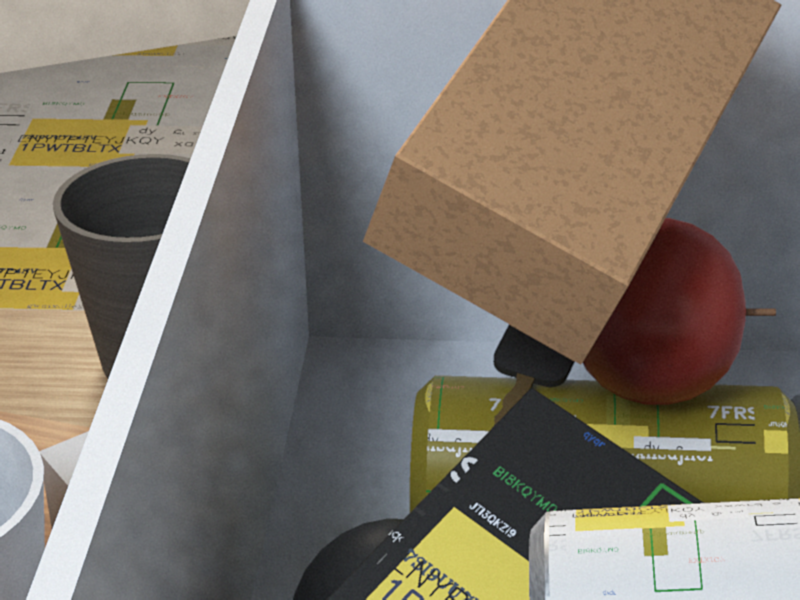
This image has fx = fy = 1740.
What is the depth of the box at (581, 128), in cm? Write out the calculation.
Physical span ≈ 7.6 cm
Endpoints: (463, 61), (682, 185)
Span in the image = √((682 − 463)² + (185 − 61)²) = 252 px
Depth = focal length × physical span / span in the image = 1740 × 7.6 / 252 = 52.5 cm
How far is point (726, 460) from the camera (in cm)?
57.5
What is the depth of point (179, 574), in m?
0.48
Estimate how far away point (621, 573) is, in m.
0.40
